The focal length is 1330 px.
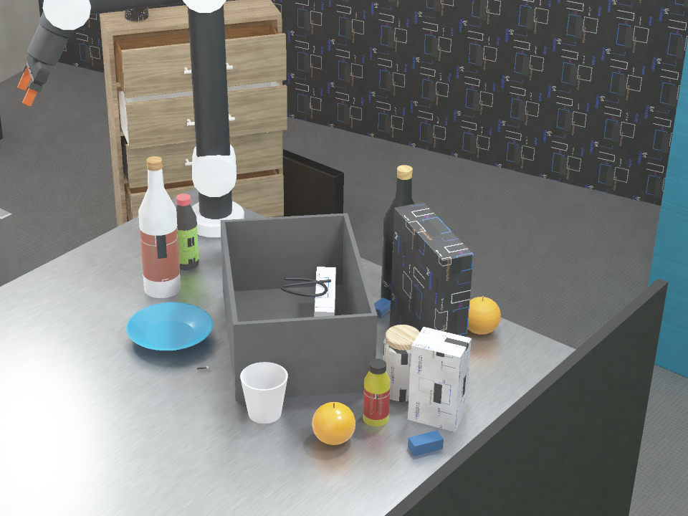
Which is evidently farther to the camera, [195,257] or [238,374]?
[195,257]

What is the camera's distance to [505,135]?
16.726 ft

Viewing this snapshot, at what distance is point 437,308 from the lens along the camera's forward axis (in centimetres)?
238.9

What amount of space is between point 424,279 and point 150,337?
0.574 meters

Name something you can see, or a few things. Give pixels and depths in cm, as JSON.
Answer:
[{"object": "box", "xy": [438, 378], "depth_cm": 233.5}, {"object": "cup", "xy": [264, 390], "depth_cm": 233.8}]

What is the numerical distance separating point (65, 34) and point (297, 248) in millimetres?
653

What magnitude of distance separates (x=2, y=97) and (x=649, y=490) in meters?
3.363

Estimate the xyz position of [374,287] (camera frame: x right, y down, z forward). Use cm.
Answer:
(6.4, 6.3, 278.9)

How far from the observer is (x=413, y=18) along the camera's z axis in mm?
5049

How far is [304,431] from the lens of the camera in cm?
237.6

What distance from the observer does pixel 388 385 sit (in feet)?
7.727

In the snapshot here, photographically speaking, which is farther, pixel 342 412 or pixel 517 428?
pixel 342 412

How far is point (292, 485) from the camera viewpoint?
2.250 meters

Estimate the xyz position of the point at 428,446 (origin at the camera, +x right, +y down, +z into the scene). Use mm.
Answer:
(147, 329, 2322)

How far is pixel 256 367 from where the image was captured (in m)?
2.406

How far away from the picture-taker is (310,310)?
2705mm

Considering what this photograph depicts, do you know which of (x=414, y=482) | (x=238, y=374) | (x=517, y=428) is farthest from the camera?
(x=238, y=374)

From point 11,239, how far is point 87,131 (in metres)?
1.268
